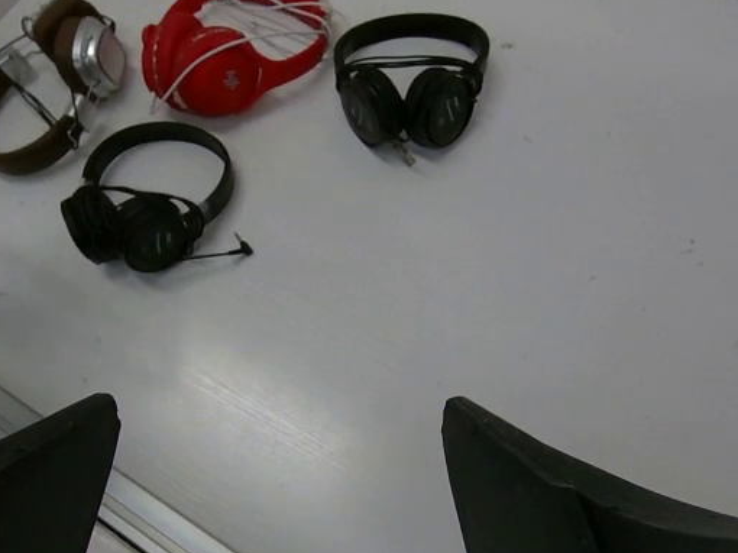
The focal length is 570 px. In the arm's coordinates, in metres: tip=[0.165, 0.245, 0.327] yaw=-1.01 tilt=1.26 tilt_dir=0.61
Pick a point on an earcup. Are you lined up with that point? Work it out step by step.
Earcup: pixel (371, 102)
Spot straight below the gripper: (363, 512)
Offset right in the picture ≈ 0.025 m
Offset up in the picture ≈ 0.343 m
Picture right, in the arm's axes = (cos(yaw), sin(yaw)) = (cos(-1.01), sin(-1.01)) = (0.532, -0.847)
Picture up, in the arm's axes = (-sin(yaw), cos(yaw)) = (0.847, 0.532)
Move = offset right × picture right + offset up × picture up = 0.025 × (0.532, -0.847) + 0.343 × (0.847, 0.532) = (0.304, 0.161) m
New position = tip + move = (0.165, 0.245) + (0.304, 0.161) = (0.469, 0.406) m
Length of the move = √(0.304² + 0.161²) = 0.344 m
Lined up (within 0.02 m)? 0.344 ≥ 0.02, so no
